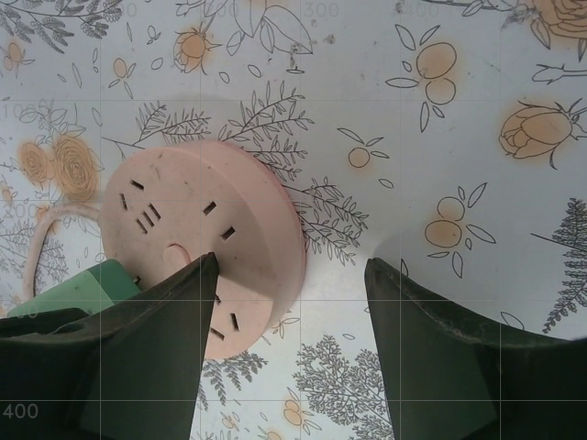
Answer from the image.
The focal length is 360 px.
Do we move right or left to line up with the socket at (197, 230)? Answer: left
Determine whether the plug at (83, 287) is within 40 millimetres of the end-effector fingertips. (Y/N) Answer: N
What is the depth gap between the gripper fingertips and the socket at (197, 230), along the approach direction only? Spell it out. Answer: eleven millimetres
